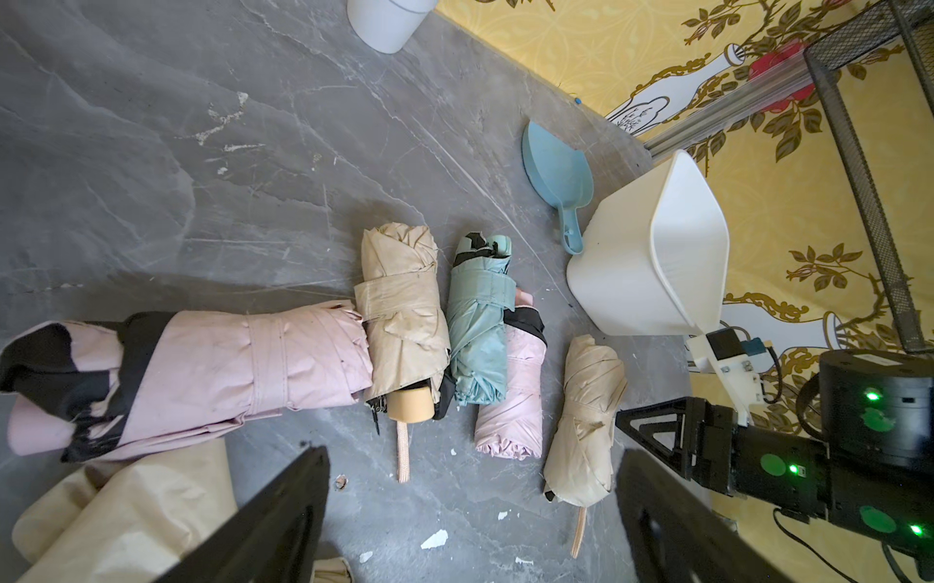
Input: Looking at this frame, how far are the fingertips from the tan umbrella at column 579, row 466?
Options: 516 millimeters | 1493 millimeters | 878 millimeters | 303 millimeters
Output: 303 millimeters
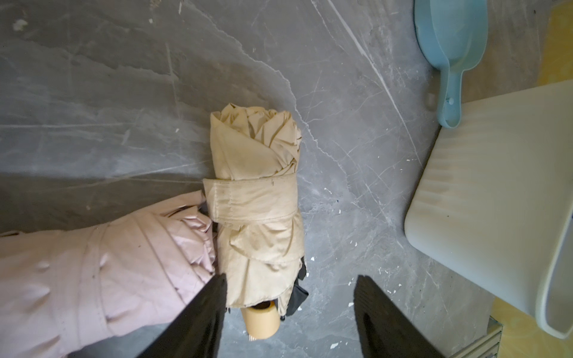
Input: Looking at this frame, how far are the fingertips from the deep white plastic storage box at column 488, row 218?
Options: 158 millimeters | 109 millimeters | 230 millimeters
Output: 230 millimeters
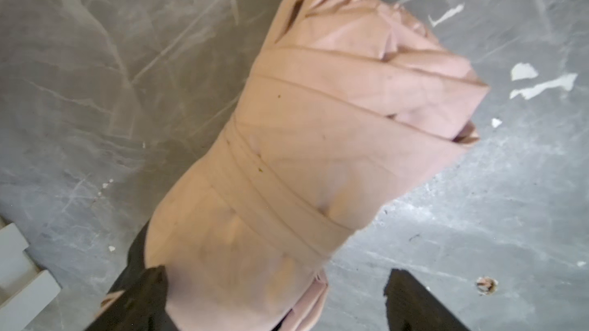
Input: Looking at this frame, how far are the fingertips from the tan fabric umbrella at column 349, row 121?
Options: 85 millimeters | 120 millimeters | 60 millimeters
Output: 60 millimeters
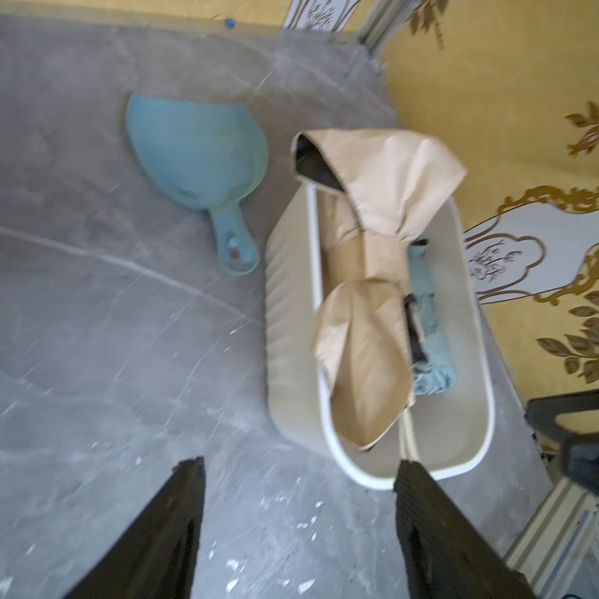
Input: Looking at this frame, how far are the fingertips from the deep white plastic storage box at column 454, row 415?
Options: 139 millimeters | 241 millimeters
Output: 241 millimeters
